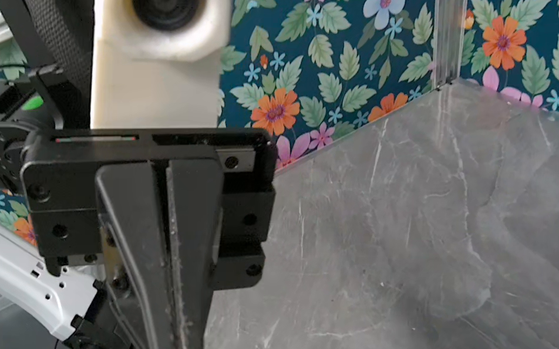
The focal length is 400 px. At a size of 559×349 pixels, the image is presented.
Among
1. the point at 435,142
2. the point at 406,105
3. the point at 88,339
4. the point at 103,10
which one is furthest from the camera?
the point at 406,105

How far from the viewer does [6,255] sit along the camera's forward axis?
0.373 metres

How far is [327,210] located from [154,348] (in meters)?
0.580

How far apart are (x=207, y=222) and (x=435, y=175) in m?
0.615

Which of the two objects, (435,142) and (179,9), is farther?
(435,142)

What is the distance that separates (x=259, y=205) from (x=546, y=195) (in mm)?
571

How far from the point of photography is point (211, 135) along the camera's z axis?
0.545 feet

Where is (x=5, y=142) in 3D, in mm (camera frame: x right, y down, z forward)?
(-164, -19, 217)

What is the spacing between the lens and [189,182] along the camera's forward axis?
0.139 metres

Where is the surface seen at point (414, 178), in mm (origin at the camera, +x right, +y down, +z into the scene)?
(211, 10, 692)

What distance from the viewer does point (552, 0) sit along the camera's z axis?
0.715 meters

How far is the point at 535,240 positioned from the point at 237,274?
1.656 ft

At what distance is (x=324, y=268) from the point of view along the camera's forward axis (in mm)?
583

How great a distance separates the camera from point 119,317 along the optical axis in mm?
150

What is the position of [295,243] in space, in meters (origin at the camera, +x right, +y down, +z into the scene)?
(0.023, 0.104, 0.631)

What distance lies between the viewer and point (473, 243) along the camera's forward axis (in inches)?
22.54

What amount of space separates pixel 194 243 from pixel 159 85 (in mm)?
57

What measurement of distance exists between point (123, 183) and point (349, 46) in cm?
75.3

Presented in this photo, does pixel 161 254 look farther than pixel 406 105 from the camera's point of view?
No

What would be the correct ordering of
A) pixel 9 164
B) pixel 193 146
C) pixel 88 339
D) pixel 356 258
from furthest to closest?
pixel 356 258 > pixel 88 339 > pixel 9 164 > pixel 193 146

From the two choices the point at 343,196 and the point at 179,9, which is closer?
the point at 179,9

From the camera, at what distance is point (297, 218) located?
67.4 centimetres

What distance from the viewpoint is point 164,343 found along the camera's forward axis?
104 millimetres
